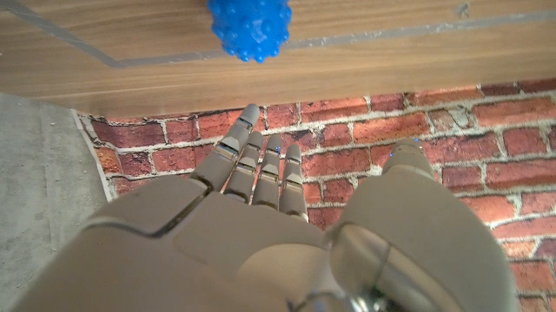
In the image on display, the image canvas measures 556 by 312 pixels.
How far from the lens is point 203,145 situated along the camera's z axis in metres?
0.54

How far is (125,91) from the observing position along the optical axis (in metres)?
0.34

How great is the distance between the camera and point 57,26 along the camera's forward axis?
18.4 cm

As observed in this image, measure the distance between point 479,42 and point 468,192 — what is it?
1.058 feet

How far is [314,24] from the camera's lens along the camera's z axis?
21.4 cm

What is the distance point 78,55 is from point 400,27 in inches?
15.16

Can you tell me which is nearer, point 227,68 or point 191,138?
point 227,68

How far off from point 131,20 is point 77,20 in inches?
1.81

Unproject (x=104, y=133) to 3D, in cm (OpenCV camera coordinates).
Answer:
(-42.2, -6.5, 46.0)

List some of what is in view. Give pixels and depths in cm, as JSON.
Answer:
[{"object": "ball", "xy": [253, 28], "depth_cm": 12.8}]

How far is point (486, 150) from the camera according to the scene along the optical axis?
45.9 cm

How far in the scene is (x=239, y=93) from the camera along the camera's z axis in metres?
0.40

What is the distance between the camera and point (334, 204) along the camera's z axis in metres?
0.51

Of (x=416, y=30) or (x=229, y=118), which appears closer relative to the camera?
(x=416, y=30)

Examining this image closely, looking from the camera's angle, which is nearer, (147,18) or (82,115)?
(147,18)

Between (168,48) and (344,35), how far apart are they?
0.704 feet

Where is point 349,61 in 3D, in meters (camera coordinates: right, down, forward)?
(0.108, -0.148, 0.307)

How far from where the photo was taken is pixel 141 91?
348 mm
